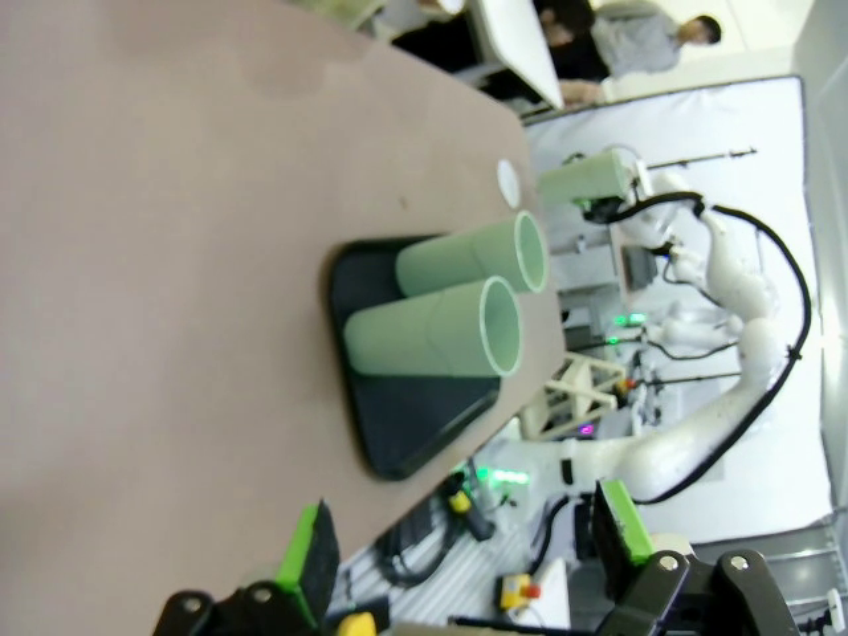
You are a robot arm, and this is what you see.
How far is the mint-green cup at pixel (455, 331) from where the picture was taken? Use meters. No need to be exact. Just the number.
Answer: 0.39
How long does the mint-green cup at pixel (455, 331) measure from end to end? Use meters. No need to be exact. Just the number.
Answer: 0.17
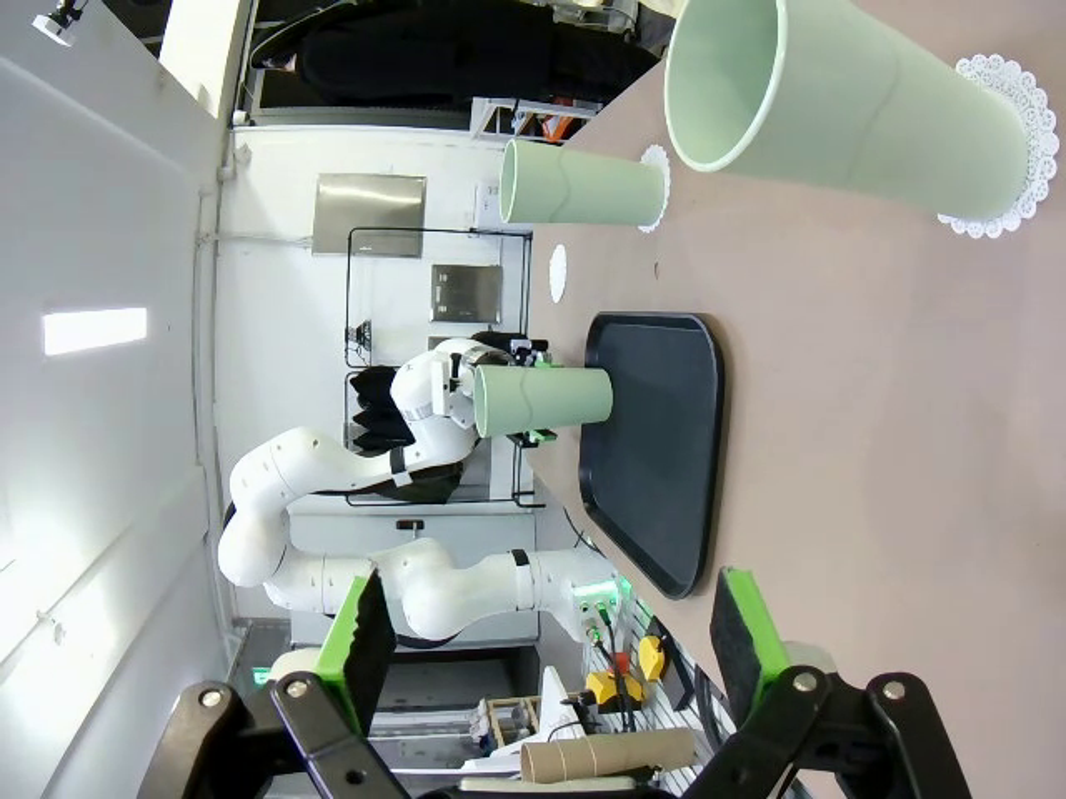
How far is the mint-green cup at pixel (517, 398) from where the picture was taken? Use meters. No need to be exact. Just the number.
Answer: 0.69
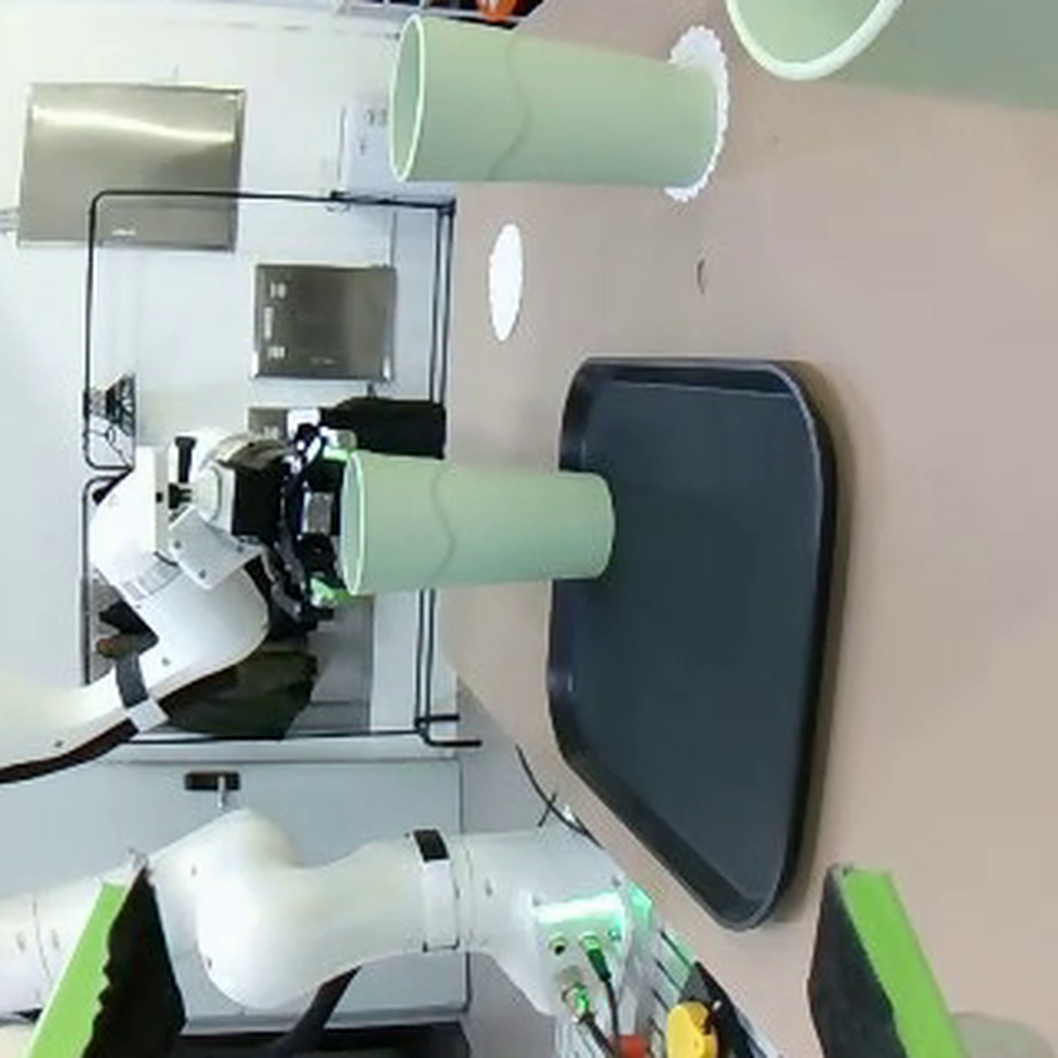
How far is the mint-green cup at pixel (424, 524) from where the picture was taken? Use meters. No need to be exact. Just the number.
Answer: 0.69
